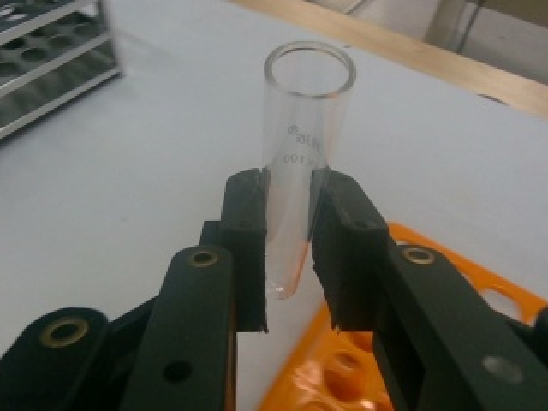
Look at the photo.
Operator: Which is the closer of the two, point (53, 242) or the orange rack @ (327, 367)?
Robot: the orange rack @ (327, 367)
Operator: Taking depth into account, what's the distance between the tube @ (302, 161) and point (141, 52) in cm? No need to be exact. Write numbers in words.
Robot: thirty-three centimetres
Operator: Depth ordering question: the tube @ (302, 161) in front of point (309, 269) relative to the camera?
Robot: yes
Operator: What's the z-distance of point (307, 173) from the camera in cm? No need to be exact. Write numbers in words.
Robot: eight centimetres
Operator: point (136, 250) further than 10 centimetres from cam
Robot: yes
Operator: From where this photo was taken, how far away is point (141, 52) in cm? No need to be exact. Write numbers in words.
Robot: thirty-five centimetres
